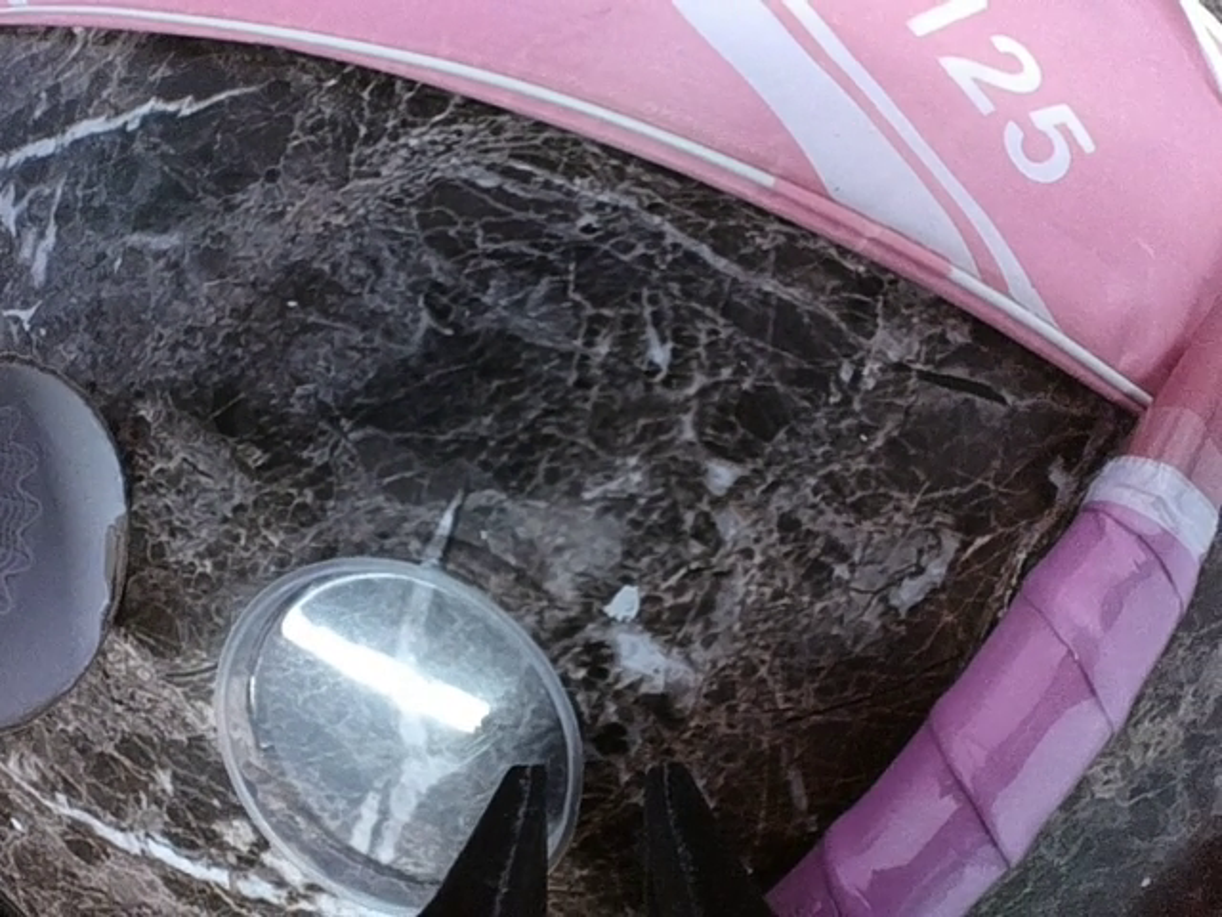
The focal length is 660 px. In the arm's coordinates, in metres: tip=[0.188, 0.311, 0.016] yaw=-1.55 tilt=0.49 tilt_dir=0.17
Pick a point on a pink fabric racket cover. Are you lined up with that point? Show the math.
Pink fabric racket cover: pixel (1016, 153)
Spot straight below the gripper: (598, 778)
Gap right in the image ≈ 0.072 m
Gap up in the image ≈ 0.103 m
Image right, in the arm's axes = (cos(yaw), sin(yaw)) = (cos(-1.55), sin(-1.55)) = (0.021, -1.000)
Image up, in the arm's axes = (-sin(yaw), cos(yaw)) = (1.000, 0.021)
Move = gap right * image right + gap up * image up = 0.072 * (0.021, -1.000) + 0.103 * (1.000, 0.021) = (0.105, -0.070) m
New position = tip + move = (0.188, 0.311) + (0.105, -0.070) = (0.293, 0.241) m
Length of the move = sqrt(0.105^2 + (-0.070)^2) = 0.126 m
Lined up (within 0.02 m)? 0.126 >= 0.02, so no
